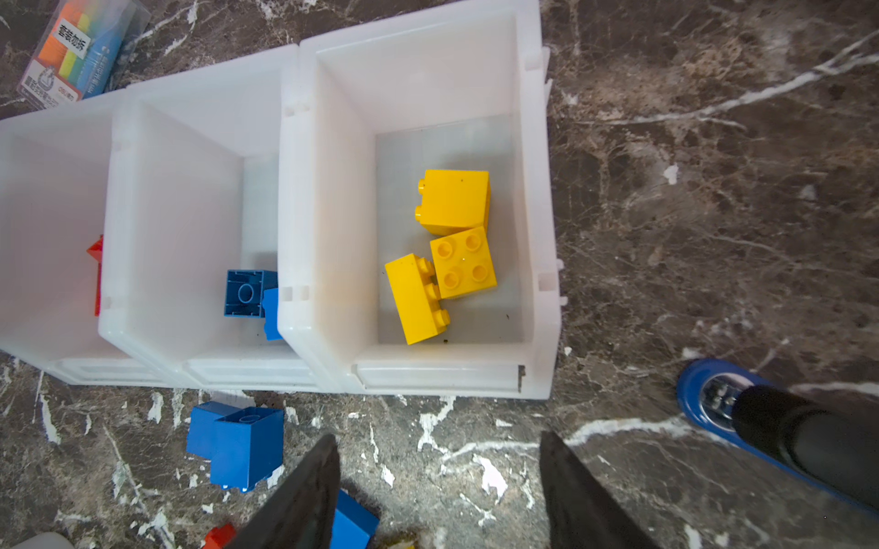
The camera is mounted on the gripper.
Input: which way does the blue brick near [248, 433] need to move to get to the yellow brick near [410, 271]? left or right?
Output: right
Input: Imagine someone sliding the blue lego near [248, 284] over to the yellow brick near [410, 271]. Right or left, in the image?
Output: right
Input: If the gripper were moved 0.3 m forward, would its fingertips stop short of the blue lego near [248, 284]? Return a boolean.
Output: False
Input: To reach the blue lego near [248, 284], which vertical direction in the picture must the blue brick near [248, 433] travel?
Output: up
